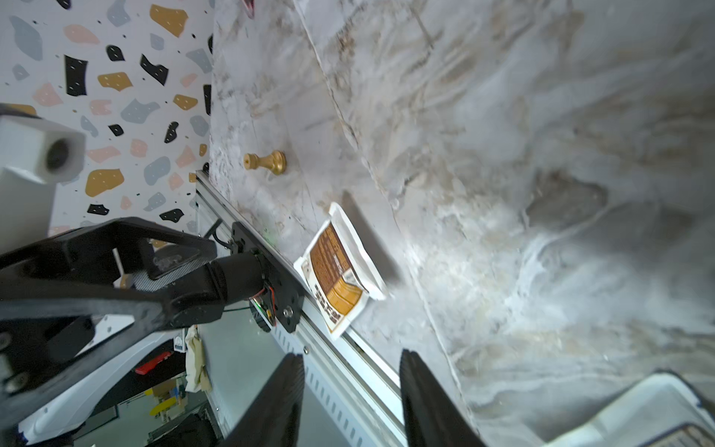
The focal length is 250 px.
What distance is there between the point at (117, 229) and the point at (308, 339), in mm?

222 mm

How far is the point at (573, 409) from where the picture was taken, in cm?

14.6 cm

